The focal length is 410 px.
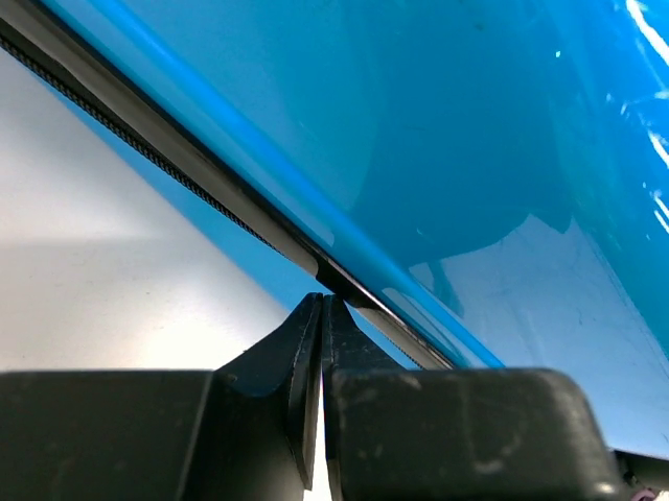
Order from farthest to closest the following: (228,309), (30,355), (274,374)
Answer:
(228,309), (30,355), (274,374)

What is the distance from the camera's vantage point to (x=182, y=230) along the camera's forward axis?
0.725 ft

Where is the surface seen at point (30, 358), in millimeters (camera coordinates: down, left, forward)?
(44, 130, 172)

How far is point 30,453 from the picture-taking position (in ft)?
0.099

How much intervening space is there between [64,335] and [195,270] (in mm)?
67

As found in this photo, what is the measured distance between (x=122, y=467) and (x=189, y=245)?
0.204 metres

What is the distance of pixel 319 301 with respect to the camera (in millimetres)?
135

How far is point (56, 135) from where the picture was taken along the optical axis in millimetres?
194

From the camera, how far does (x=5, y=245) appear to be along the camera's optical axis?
0.175 metres

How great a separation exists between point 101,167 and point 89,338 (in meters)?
0.084

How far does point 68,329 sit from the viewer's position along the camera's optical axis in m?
0.182

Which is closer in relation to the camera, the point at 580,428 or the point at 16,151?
the point at 580,428

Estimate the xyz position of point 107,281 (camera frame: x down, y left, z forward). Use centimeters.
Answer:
(1.2, 11.0, 19.5)

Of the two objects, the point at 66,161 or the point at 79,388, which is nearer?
the point at 79,388

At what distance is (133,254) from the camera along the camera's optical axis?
20.4cm

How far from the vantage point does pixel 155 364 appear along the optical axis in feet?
0.654

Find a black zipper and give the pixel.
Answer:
[157, 151]

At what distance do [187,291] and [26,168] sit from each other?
91mm
